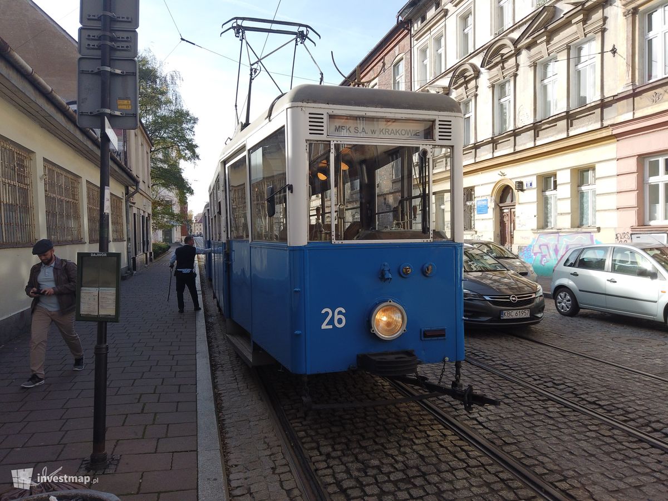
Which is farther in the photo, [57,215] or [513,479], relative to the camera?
[57,215]

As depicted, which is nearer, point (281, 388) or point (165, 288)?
point (281, 388)

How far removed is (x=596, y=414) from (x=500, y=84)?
18841 mm

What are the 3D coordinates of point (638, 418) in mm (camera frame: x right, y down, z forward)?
(2790, 1542, 4773)

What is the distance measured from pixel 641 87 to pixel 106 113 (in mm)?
15133

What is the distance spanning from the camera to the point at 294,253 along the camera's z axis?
4.37m

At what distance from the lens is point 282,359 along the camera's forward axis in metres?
4.71

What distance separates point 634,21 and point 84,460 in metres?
17.1

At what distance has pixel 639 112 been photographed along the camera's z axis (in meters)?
14.7

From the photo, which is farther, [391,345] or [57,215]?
[57,215]

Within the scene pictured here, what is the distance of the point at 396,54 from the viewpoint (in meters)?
30.2

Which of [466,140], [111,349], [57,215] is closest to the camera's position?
[111,349]

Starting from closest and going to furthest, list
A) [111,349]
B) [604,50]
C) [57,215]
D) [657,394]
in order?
[657,394], [111,349], [57,215], [604,50]

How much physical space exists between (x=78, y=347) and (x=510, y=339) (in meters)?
6.33

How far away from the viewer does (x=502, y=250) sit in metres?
12.4

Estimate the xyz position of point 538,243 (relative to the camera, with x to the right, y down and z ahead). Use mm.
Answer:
(7355, -251, 18797)

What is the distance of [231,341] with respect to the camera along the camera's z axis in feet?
23.0

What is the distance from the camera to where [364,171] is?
451 centimetres

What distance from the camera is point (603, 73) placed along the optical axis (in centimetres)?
1585

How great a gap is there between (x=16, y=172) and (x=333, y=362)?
25.8 ft

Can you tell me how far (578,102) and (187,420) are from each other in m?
16.9

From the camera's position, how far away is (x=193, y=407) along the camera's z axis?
514 cm

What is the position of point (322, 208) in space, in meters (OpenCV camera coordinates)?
(-0.10, -0.36, 4.41)
